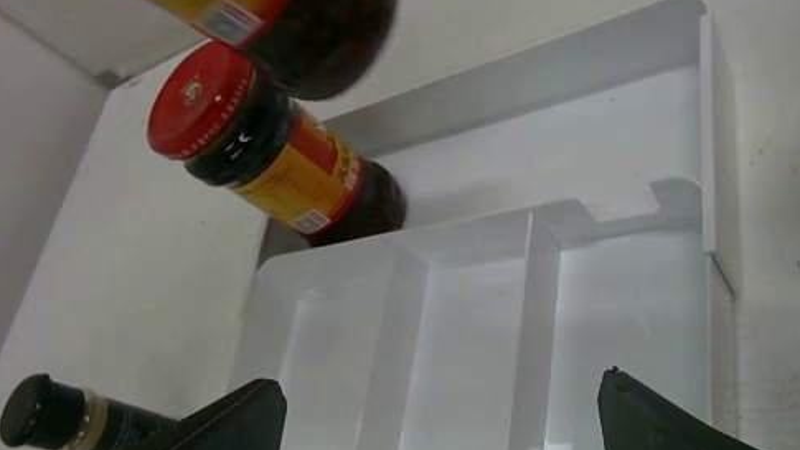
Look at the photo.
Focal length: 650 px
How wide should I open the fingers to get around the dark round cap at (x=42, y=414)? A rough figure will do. I'd say 42 mm.
